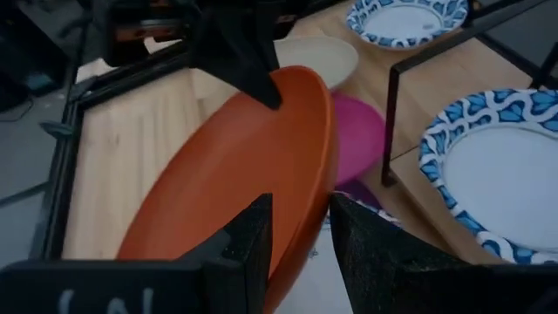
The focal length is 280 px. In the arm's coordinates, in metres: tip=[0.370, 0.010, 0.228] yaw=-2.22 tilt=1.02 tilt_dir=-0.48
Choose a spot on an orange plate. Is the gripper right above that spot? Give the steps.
Orange plate: pixel (260, 151)
Where the gripper would land: (307, 209)
Offset right in the image ~ -0.040 m
Offset up in the image ~ 0.080 m
Image right, in the arm's axes = (cos(yaw), sin(yaw)) = (cos(-2.22), sin(-2.22)) = (-0.605, -0.797)
Image up, in the arm's axes = (-sin(yaw), cos(yaw)) = (0.797, -0.605)
Move = offset right * image right + offset up * image up = -0.040 * (-0.605, -0.797) + 0.080 * (0.797, -0.605) = (0.088, -0.017) m
Target = tip + move = (0.370, 0.010) + (0.088, -0.017) = (0.458, -0.007) m
Distance to move = sqrt(0.088**2 + (-0.017)**2) = 0.090 m
Lined up (within 0.02 m)? 0.090 >= 0.02, so no
